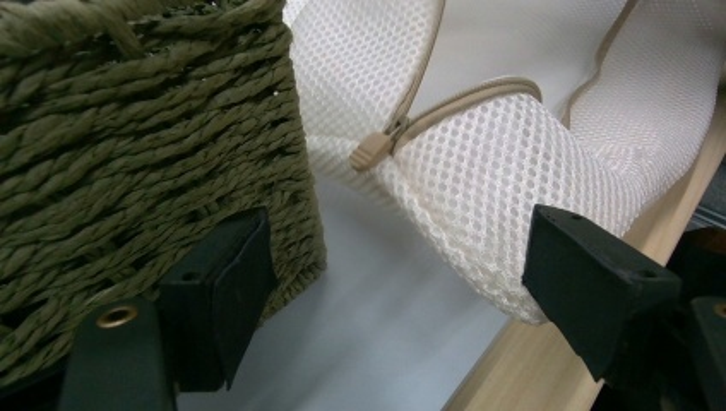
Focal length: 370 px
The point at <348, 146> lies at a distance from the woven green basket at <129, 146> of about 8.3 cm.
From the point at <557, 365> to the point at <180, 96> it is 15.3 cm.
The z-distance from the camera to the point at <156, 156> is 8.1 cm.
